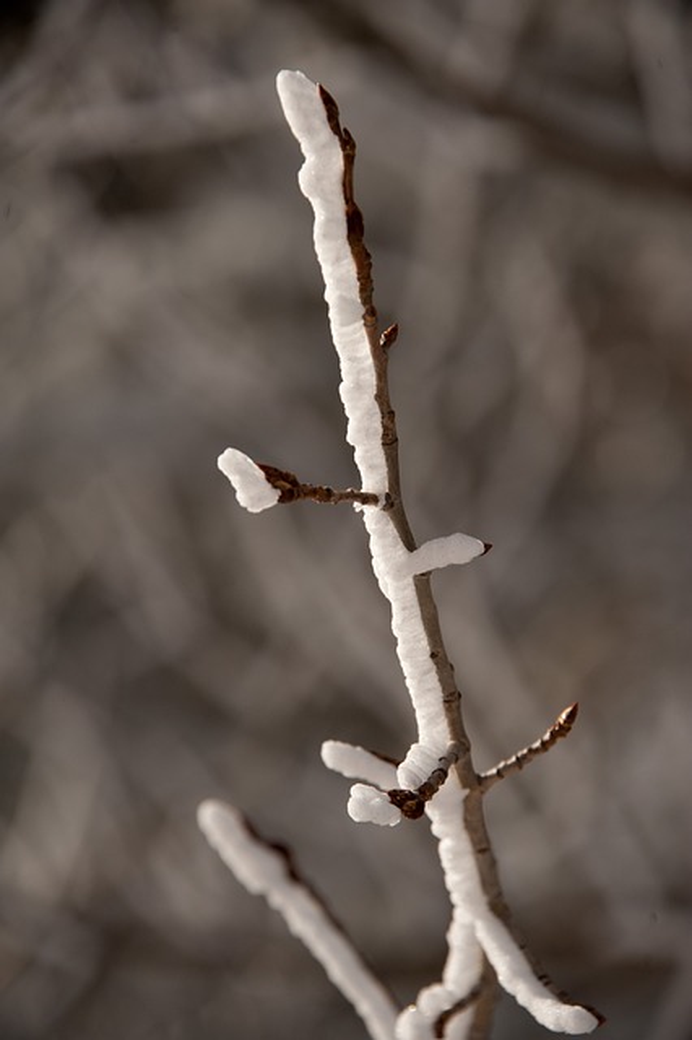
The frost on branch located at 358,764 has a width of 0.8 cm.
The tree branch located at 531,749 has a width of 0.3 cm.
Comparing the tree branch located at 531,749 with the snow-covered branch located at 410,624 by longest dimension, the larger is the snow-covered branch.
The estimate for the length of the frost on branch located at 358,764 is 1.9 cm.
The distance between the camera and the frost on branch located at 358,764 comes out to 40.1 cm.
